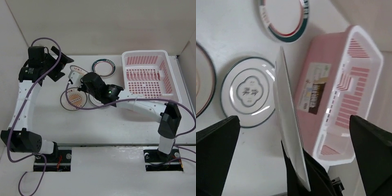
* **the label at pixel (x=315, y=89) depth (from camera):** 0.535 meters
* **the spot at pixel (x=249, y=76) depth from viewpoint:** 0.460 meters
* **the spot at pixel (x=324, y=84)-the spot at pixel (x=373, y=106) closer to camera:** the spot at pixel (x=324, y=84)
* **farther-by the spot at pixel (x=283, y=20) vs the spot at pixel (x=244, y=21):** 0.074 meters
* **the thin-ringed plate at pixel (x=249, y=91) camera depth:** 0.469 meters
